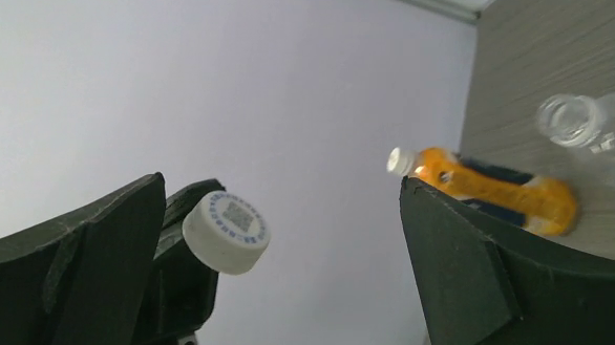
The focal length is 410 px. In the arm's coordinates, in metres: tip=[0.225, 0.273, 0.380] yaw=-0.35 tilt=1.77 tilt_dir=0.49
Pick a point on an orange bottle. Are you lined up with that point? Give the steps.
Orange bottle: pixel (506, 192)
Going straight down, the gripper lands: right of the image
Gap right in the image ≈ 0.000 m
Gap up in the image ≈ 0.296 m
Image right, in the arm's axes = (cos(yaw), sin(yaw)) = (cos(-0.35), sin(-0.35)) = (0.939, -0.343)
Image up, in the arm's axes = (-sin(yaw), cos(yaw)) = (0.343, 0.939)
Move = gap right × image right + gap up × image up = 0.000 × (0.939, -0.343) + 0.296 × (0.343, 0.939) = (0.102, 0.278) m
Goal = tip + move = (0.225, 0.273) + (0.102, 0.278) = (0.327, 0.551) m
Distance to move = √(0.102² + 0.278²) = 0.296 m
Lined up (within 0.02 m)? 0.296 ≥ 0.02, so no
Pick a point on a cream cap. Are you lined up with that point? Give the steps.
Cream cap: pixel (401, 160)
Going straight down, the gripper lands: right of the image
Gap right in the image ≈ -0.002 m
Gap up in the image ≈ 0.304 m
Image right, in the arm's axes = (cos(yaw), sin(yaw)) = (cos(-0.35), sin(-0.35)) = (0.939, -0.343)
Image up, in the arm's axes = (-sin(yaw), cos(yaw)) = (0.343, 0.939)
Move = gap right × image right + gap up × image up = -0.002 × (0.939, -0.343) + 0.304 × (0.343, 0.939) = (0.102, 0.286) m
Goal = tip + move = (0.225, 0.273) + (0.102, 0.286) = (0.327, 0.559) m
Distance to move = √(0.102² + 0.286²) = 0.304 m
Lined up (within 0.02 m)? 0.304 ≥ 0.02, so no
